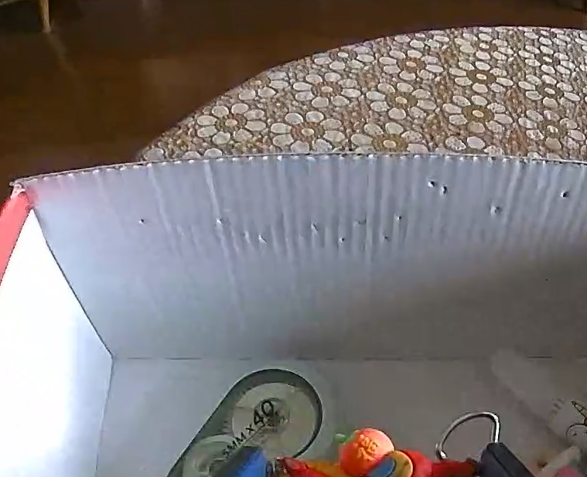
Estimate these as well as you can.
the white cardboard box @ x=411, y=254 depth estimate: 0.188 metres.
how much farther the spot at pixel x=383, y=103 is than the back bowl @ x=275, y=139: Back bowl not found.
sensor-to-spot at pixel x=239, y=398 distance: 0.212 metres.
